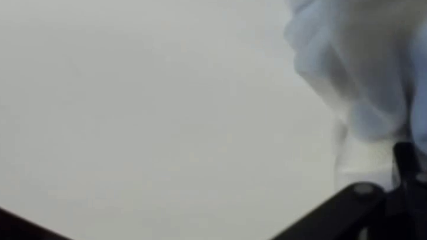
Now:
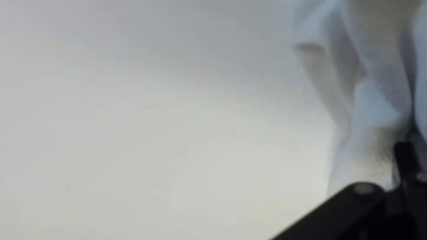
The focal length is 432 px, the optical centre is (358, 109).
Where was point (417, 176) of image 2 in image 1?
on the gripper
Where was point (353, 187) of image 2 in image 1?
on the gripper
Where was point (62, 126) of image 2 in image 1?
out of view
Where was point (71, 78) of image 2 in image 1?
out of view
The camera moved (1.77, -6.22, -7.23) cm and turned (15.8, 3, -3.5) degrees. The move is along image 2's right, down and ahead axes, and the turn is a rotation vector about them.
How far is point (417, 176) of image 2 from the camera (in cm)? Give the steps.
Match in image 1: it moves with the camera, so can't triangulate
Depth ≈ 13.0 cm
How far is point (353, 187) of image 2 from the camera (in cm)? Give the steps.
Match in image 1: it moves with the camera, so can't triangulate
Depth ≈ 12.1 cm
